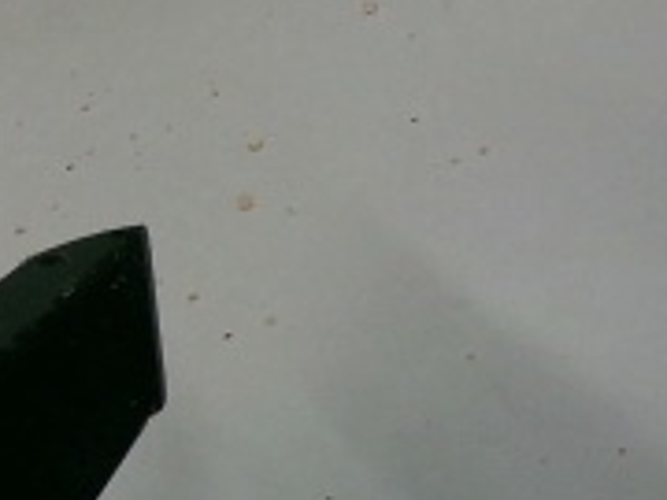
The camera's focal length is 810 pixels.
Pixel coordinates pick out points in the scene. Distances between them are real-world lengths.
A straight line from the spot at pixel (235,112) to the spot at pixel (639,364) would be 4 inches long.
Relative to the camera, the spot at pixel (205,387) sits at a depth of 5 inches.
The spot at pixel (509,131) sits 6 inches from the camera.
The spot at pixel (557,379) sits 5 inches from the camera.
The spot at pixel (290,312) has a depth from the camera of 5 inches.
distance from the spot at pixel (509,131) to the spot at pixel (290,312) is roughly 2 inches
